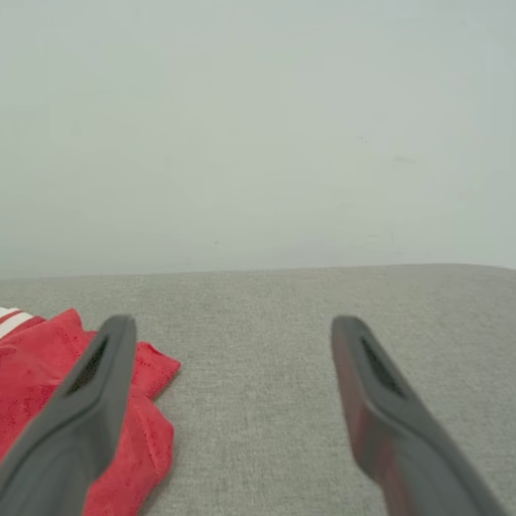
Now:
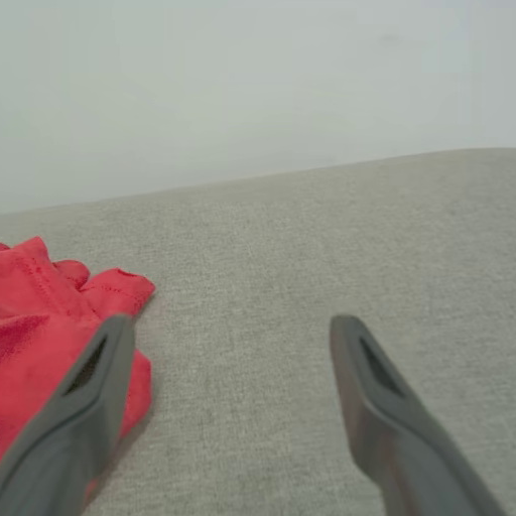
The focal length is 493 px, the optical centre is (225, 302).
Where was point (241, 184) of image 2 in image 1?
[260, 277]
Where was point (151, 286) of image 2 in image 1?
[178, 363]
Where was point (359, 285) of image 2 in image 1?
hidden
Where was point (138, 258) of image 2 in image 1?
[168, 336]
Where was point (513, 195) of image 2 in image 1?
[497, 314]
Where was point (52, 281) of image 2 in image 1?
hidden
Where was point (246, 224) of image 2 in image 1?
[263, 315]
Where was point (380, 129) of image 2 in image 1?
[386, 235]
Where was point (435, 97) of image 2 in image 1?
[438, 212]
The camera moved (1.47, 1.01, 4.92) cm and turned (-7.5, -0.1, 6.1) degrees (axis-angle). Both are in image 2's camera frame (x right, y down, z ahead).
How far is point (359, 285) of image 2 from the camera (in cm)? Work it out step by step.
In image 1: hidden, so can't triangulate
Estimated depth ≈ 27.2 cm
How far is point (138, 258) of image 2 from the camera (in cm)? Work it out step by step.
In image 1: (168, 336)
Lens distortion: small
Corrected for the turn = (168, 336) rotated by (7.5, 0.1, -6.1) degrees = (169, 277)
Parallax in x = 169 - 138 = 31 px
Pixels from centre = 169 - 225 = -56 px
Depth = (focal length · move right - pixels from centre · move ahead) / parallax = (493 · 1.47 - (-56) · 4.92) / 31 = (724.71 - (-275.52)) / 31 = 1000.23 / 31 = 32.3 cm
